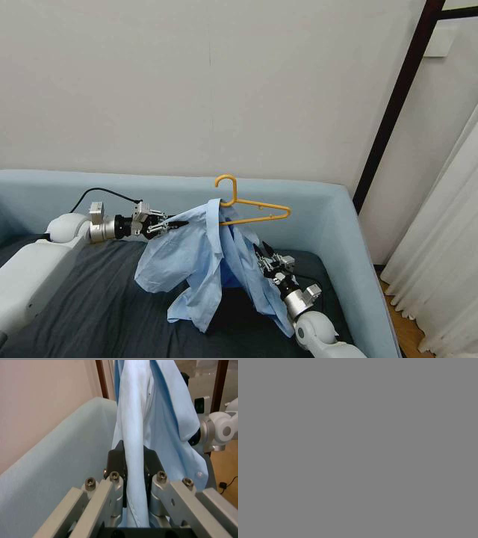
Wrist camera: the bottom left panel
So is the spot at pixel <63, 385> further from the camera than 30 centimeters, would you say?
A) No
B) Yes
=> B
